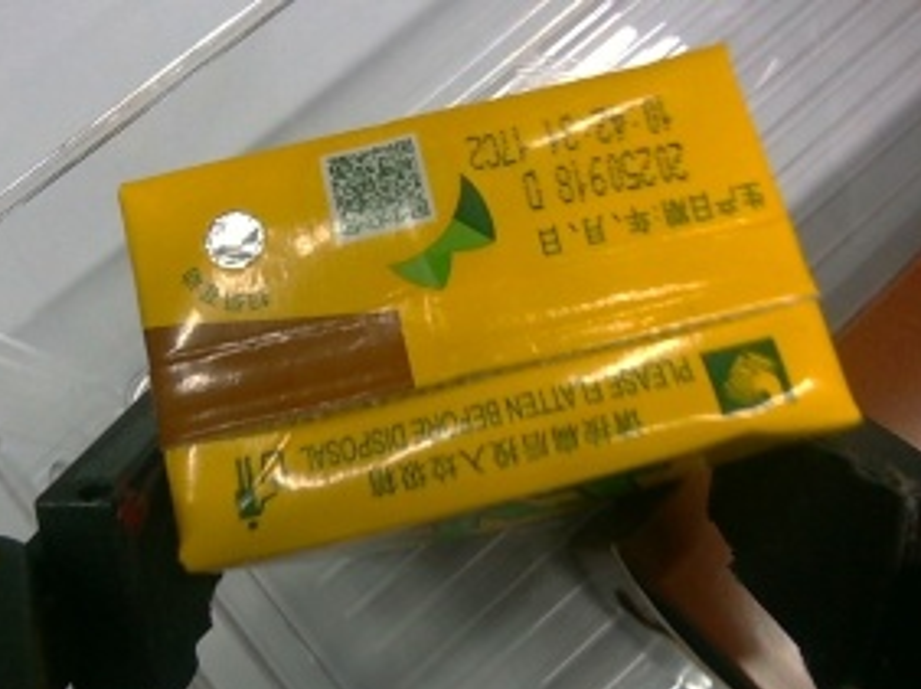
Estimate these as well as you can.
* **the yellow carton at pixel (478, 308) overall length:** 7cm.
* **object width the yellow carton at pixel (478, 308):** 4cm.
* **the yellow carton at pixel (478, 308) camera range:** 7cm.
